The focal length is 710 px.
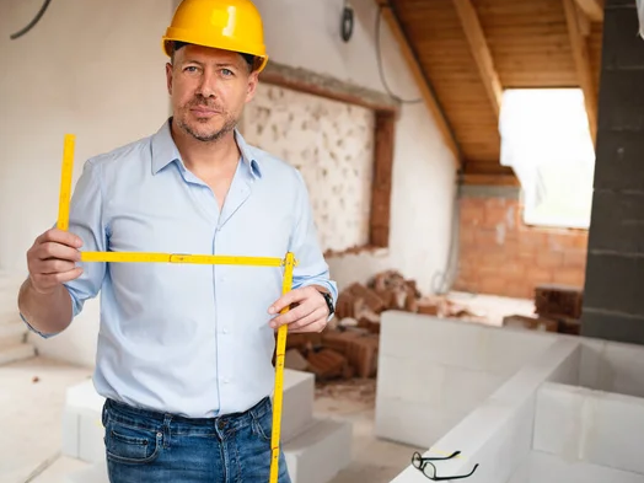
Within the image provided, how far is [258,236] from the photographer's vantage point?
1.46 metres

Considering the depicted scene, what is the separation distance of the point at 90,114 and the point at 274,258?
371 cm

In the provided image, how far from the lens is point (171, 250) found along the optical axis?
137 cm

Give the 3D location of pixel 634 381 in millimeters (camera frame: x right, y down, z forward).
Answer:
(1375, 616, 3157)

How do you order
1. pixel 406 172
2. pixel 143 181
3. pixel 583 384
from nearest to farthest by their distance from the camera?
pixel 143 181
pixel 583 384
pixel 406 172

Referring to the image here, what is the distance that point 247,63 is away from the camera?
148 centimetres

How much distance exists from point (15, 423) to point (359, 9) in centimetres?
469

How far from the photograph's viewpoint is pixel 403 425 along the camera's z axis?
3.76 m

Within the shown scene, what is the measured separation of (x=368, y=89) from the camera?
6854 millimetres

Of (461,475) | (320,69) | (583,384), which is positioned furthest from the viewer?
(320,69)

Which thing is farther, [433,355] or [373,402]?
[373,402]

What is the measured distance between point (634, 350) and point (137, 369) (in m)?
2.52

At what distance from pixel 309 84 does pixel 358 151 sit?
150cm

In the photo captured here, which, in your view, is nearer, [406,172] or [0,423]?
[0,423]

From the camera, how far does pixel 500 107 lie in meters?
7.86

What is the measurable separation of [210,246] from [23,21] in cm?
424

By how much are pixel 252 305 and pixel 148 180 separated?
1.07ft

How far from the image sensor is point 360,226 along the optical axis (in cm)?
742

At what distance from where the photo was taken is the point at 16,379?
14.8 ft

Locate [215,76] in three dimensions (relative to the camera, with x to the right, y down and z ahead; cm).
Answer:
(-21, -32, 139)

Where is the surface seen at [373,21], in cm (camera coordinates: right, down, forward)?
(49, -212, 687)

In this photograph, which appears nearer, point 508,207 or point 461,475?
point 461,475

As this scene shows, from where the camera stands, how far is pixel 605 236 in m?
3.76
